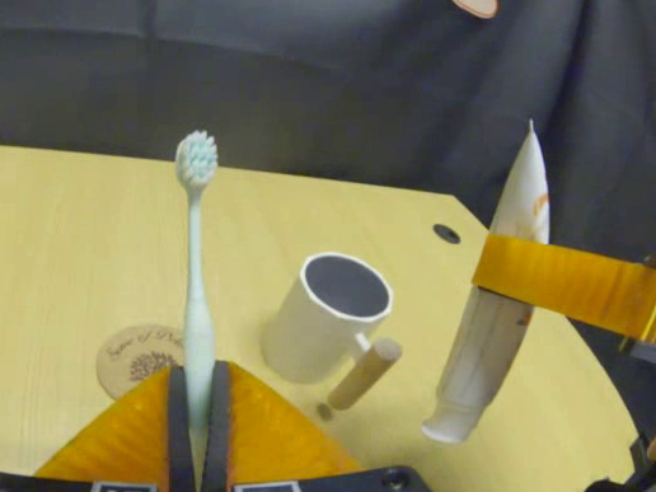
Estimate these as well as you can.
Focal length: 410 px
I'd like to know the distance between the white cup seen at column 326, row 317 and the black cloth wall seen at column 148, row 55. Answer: The Euclidean distance from the white cup seen at column 326, row 317 to the black cloth wall seen at column 148, row 55 measures 579 millimeters.
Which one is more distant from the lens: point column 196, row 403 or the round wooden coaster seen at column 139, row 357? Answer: Between point column 196, row 403 and the round wooden coaster seen at column 139, row 357, the greater distance from the camera belongs to the round wooden coaster seen at column 139, row 357.
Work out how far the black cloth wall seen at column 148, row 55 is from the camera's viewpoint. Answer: The range from the camera to the black cloth wall seen at column 148, row 55 is 568 millimeters.
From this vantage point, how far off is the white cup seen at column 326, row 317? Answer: The estimated depth of the white cup seen at column 326, row 317 from the camera is 309 millimeters.
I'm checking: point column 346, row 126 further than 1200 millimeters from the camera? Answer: no
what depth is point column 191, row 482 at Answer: Point column 191, row 482 is at a depth of 74 millimeters.
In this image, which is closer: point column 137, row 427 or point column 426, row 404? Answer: Of point column 426, row 404 and point column 137, row 427, the one nearer the lens is point column 137, row 427.
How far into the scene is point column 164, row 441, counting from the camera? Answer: Point column 164, row 441 appears at a camera distance of 89 millimeters.
